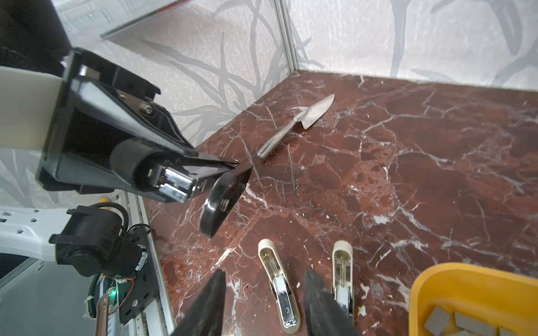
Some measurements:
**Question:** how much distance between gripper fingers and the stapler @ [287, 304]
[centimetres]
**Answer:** 20.2 cm

